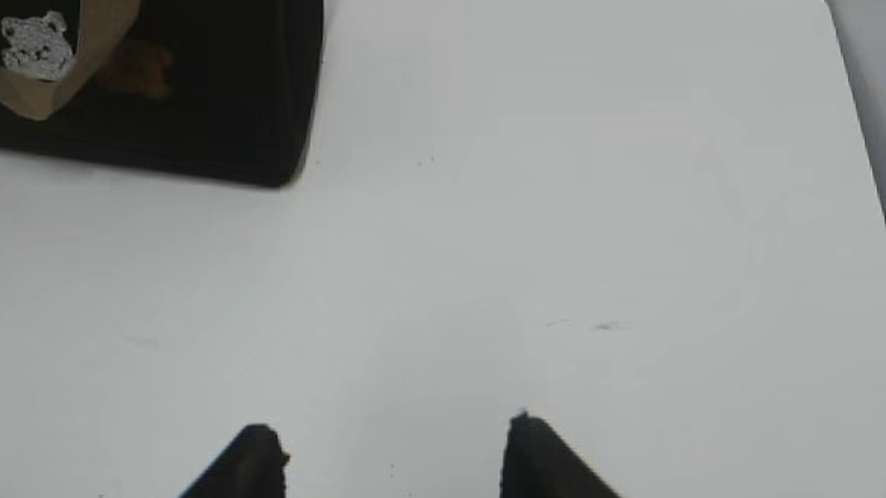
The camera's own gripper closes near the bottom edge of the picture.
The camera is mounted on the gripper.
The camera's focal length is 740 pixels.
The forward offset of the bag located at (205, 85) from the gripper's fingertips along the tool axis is 293 mm.
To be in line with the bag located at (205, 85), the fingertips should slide 91 mm left.
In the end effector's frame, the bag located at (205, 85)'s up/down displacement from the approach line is 29 mm up.
